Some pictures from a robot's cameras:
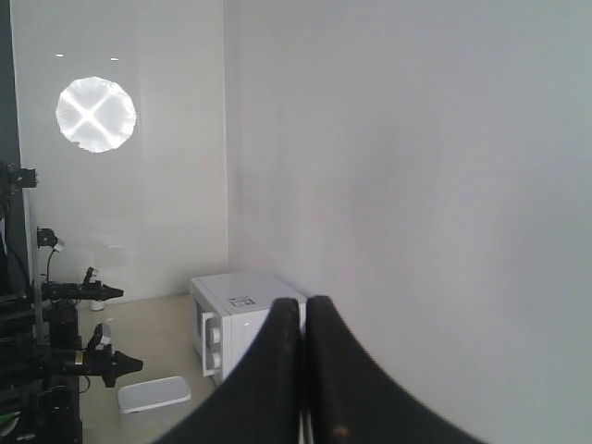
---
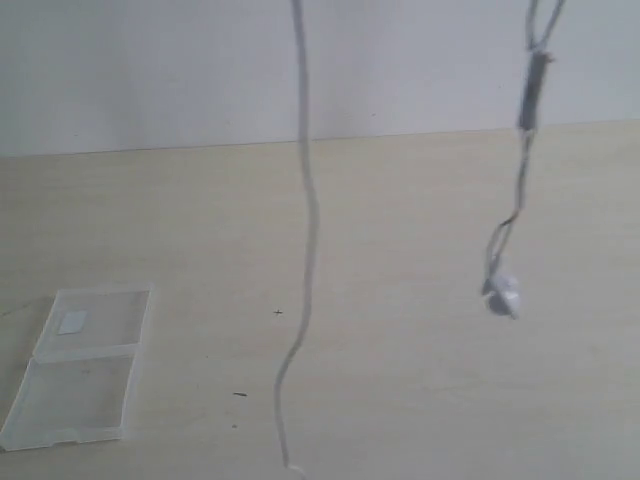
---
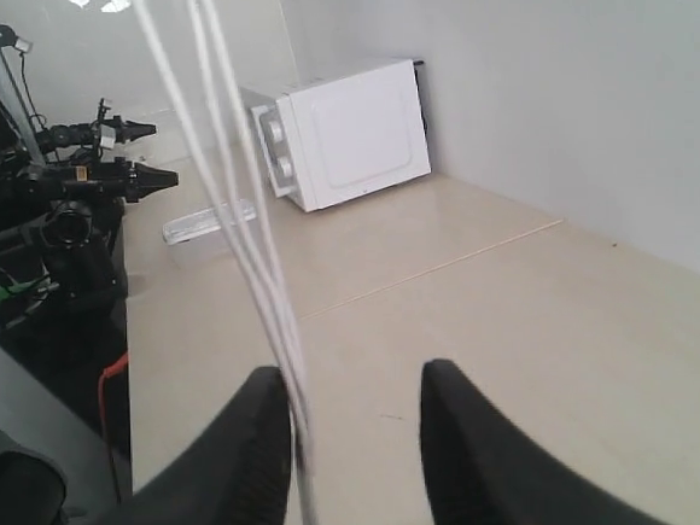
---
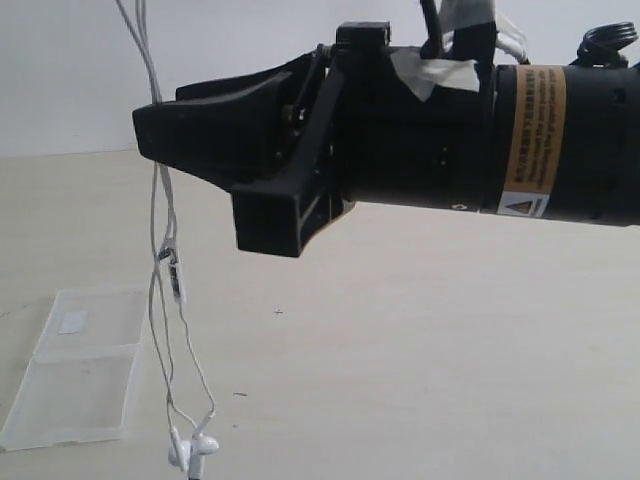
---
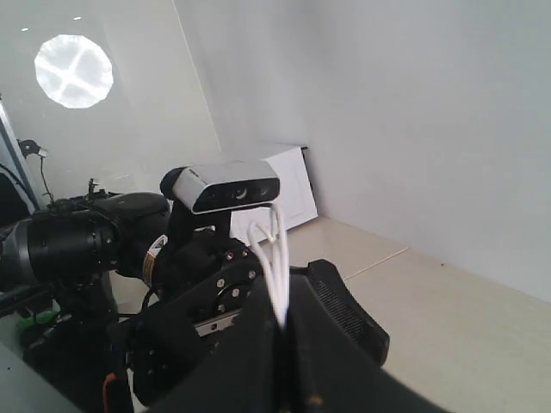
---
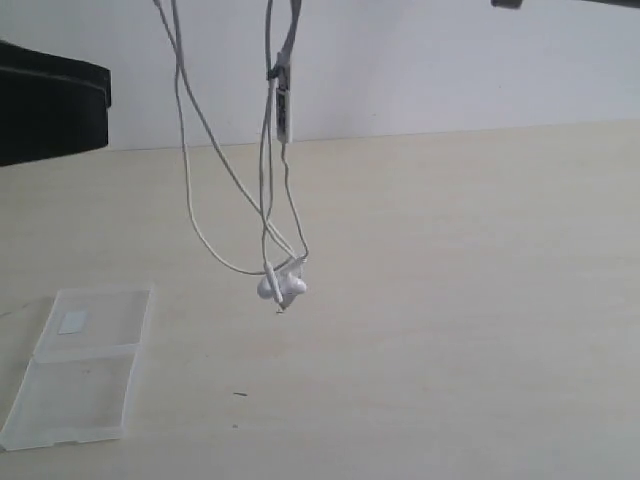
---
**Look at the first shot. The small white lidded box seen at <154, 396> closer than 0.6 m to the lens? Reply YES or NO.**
NO

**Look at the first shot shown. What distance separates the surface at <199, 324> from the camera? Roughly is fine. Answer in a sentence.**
Looking through the camera, the surface at <199, 324> is about 1.5 m away.

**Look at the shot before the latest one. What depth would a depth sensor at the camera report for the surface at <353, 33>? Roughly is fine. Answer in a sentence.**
The photo places the surface at <353, 33> at a depth of 0.9 m.

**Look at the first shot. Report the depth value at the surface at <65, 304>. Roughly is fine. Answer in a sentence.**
Looking through the camera, the surface at <65, 304> is about 1.6 m away.

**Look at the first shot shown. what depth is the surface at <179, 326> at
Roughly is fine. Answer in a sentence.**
The camera sees the surface at <179, 326> at a depth of 1.8 m.

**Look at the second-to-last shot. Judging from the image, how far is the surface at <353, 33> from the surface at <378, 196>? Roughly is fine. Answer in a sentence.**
The Euclidean distance from the surface at <353, 33> to the surface at <378, 196> measures 0.4 m.

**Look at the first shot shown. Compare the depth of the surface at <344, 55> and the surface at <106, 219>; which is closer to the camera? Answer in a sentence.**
Depth-wise, of the surface at <344, 55> and the surface at <106, 219>, the nearer is the surface at <344, 55>.

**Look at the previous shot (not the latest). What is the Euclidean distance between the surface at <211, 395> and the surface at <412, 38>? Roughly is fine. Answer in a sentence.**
In the real scene, the surface at <211, 395> and the surface at <412, 38> are separated by 0.8 m, point to point.

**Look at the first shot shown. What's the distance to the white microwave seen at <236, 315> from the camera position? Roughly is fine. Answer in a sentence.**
In camera coordinates, the white microwave seen at <236, 315> has a depth of 1.3 m.

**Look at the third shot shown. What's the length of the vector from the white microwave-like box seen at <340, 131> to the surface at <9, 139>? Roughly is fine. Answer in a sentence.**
From the white microwave-like box seen at <340, 131> to the surface at <9, 139> it is 1.4 m.

